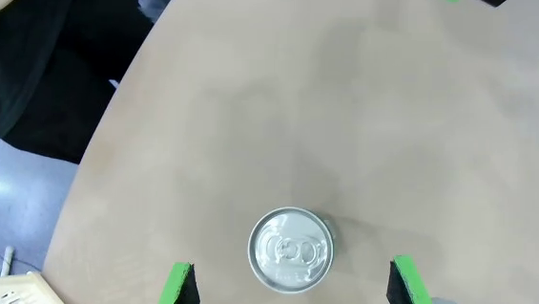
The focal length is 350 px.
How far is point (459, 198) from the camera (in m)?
0.31
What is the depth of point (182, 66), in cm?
38.5
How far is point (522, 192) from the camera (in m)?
0.30
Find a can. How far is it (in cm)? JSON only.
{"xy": [291, 249], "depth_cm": 20.4}
